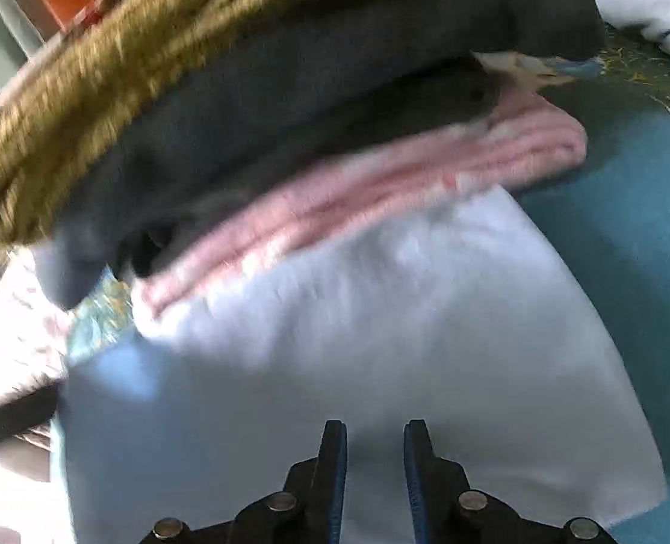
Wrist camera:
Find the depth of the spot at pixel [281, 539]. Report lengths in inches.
2.4

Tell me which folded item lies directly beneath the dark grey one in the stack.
A pink patterned folded cloth lies directly beneath the dark grey one.

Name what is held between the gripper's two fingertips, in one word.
Nothing

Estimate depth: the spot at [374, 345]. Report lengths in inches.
5.7

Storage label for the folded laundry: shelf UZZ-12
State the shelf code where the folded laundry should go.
Shelf UZZ-12

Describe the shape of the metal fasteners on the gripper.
The metal fasteners on the gripper look round.

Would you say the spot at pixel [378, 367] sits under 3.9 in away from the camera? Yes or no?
no

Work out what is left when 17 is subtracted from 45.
Subtracting 17 from 45 leaves 28.

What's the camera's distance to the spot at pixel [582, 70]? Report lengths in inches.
10.6

